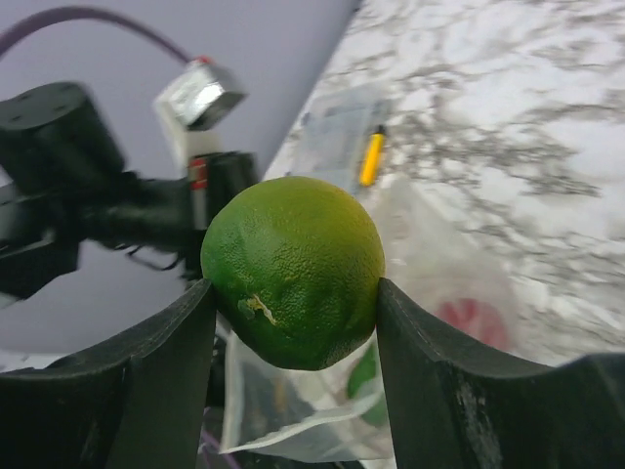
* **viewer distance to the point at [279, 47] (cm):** 76.0
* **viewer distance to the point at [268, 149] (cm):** 81.9
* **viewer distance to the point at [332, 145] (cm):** 64.5
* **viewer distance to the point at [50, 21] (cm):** 54.6
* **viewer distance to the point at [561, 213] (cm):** 39.1
